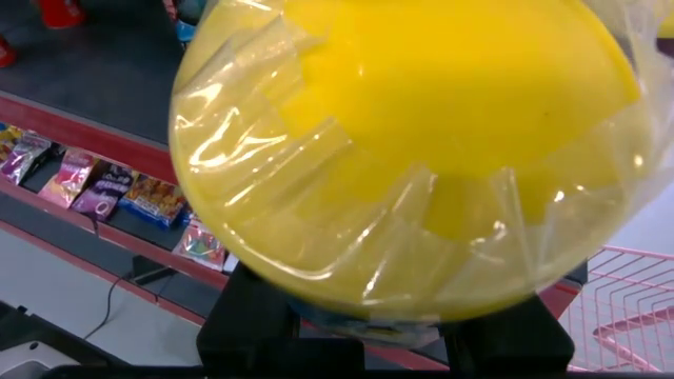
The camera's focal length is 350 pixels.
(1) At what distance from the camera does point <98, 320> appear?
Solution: 118.8 cm
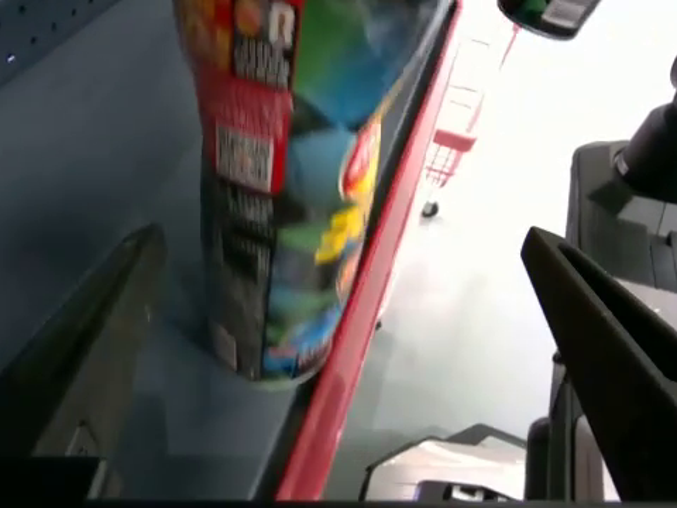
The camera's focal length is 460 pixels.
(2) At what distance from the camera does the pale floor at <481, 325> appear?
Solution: 139.0 cm
